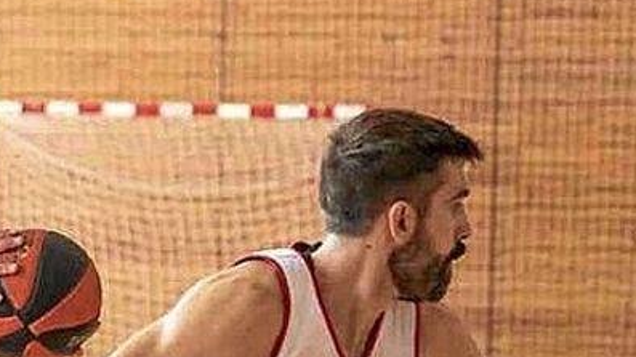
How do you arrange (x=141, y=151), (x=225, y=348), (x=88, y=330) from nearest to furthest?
(x=225, y=348) → (x=88, y=330) → (x=141, y=151)

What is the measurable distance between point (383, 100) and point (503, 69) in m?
0.67

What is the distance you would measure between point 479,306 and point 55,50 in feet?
8.76

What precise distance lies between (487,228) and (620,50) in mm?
1191

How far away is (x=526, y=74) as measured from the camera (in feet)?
80.0

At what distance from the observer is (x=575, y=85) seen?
80.0 feet

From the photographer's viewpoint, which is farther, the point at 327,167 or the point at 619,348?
the point at 619,348

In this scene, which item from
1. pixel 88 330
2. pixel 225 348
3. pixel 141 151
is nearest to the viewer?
pixel 225 348

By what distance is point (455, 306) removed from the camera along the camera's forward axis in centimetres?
2434

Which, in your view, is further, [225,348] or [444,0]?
[444,0]

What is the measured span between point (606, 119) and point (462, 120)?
0.78 m

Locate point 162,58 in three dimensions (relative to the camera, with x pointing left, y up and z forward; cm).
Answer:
(84, 65, 2443)

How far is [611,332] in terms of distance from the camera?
24.4m

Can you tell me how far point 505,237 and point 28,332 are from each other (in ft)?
54.3

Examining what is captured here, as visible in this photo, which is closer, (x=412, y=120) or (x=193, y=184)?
(x=412, y=120)

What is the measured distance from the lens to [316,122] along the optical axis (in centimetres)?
2369

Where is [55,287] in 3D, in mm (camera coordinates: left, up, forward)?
(458, -190, 7880)

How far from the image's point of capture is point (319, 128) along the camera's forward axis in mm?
23614

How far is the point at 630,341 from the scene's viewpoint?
24.4 m

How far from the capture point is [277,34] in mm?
24491

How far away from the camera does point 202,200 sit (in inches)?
953

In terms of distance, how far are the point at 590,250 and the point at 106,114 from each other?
287 centimetres

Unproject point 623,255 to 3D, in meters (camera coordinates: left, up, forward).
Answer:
(-1.64, -0.41, 24.38)
